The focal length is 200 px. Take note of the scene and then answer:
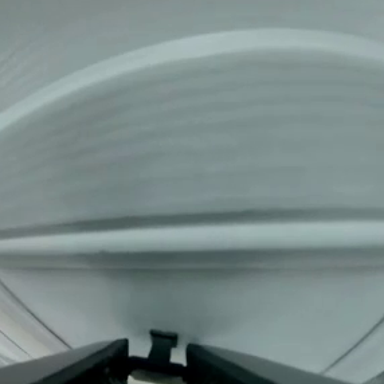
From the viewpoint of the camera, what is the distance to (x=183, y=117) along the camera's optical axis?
69 mm

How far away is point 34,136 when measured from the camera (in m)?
0.075

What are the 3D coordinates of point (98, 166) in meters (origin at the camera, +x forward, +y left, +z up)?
(0.080, 0.038, 0.011)

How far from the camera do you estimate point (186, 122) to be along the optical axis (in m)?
0.070

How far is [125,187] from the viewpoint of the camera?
0.083 m

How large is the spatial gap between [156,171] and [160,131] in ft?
0.050

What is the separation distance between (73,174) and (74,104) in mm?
29

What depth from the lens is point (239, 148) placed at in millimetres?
73

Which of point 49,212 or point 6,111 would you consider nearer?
point 6,111

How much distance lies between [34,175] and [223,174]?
0.087m

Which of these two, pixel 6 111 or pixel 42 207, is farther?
pixel 42 207

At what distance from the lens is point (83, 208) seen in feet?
0.292

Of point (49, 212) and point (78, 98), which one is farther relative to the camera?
point (49, 212)

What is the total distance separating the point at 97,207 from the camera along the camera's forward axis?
0.290ft

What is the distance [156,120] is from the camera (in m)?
0.070

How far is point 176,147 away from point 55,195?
0.063m

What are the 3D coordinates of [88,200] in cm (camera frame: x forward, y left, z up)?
(8.7, 4.8, -0.2)
